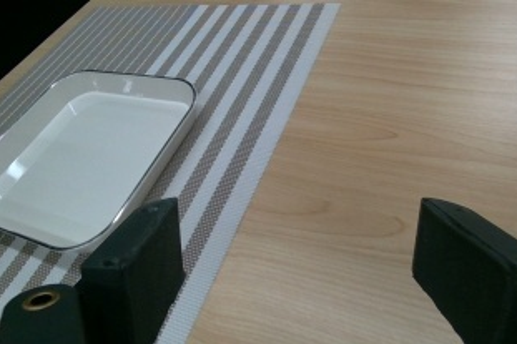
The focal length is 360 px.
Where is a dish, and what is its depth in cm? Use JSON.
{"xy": [65, 175], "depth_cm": 26.9}
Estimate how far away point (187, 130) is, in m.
0.261
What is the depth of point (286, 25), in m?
0.321
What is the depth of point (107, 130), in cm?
28.9
